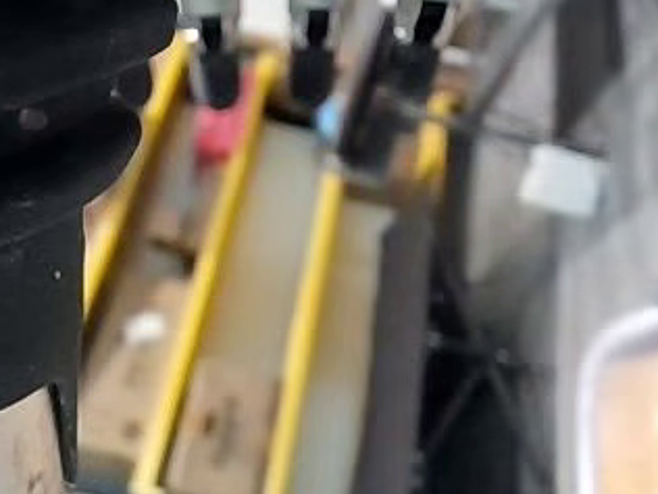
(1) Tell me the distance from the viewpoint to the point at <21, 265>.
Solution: 2.8 in
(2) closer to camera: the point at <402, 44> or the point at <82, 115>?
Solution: the point at <82, 115>
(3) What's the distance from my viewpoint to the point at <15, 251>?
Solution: 2.7 in
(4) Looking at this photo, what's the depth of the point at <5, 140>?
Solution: 2.3 in
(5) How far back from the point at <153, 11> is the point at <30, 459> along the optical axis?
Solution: 1.0 in
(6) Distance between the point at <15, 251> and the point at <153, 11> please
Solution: 1.2 in
